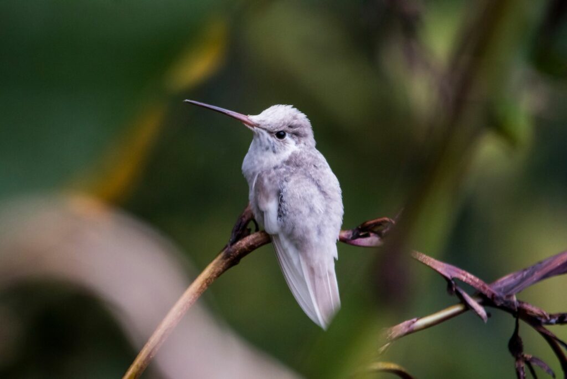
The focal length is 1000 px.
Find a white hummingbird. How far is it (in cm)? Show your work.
Location: (294, 204)
Edge pixels: (268, 108), (326, 326)
Apparent size = √((326 - 268)² + (326 - 108)²) = 226 px
Actual size ≈ 6.8 cm
Distance from the camera = focal length × actual size / apparent size = 1000 × 6.8 / 226 = 30.1 cm
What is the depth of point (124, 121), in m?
0.279
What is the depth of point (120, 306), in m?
0.341
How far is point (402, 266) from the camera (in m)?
0.217
